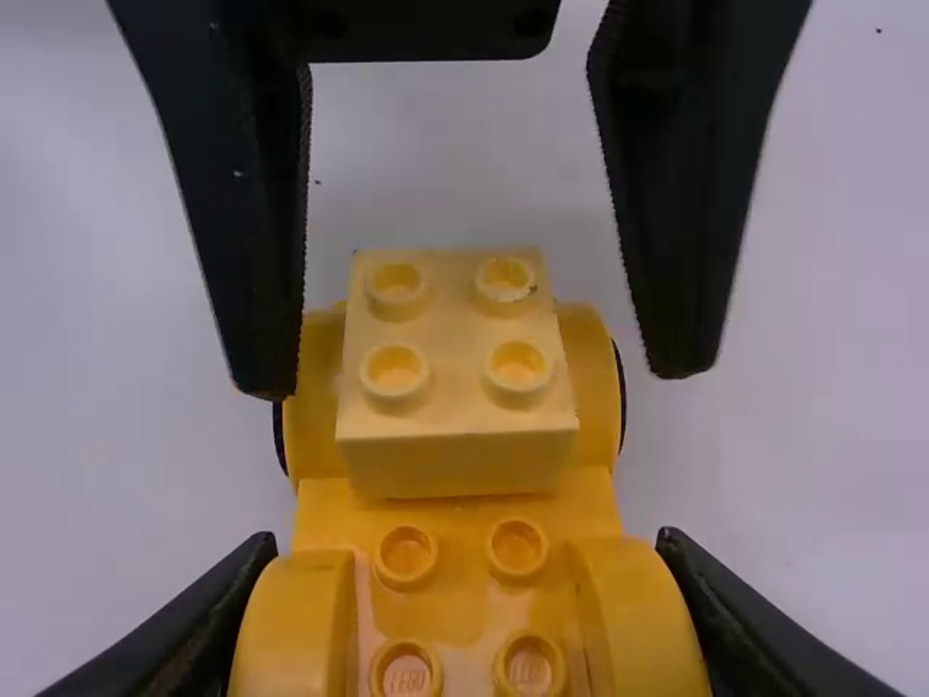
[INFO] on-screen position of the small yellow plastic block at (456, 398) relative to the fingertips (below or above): above
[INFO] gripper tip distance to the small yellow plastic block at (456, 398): 1.3 in
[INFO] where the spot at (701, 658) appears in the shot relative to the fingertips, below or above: below
